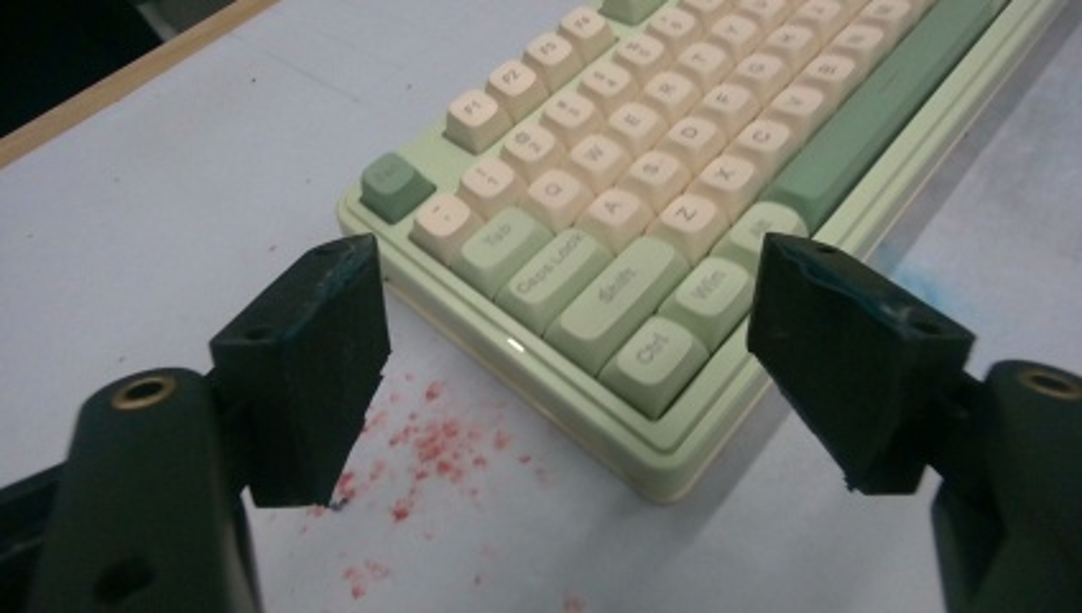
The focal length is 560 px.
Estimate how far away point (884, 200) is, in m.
0.156
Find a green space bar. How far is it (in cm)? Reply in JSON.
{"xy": [828, 167], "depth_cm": 15.6}
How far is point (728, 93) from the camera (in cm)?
17.8
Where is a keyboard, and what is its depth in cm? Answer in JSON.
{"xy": [690, 126], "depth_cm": 17.3}
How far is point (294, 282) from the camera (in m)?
0.090
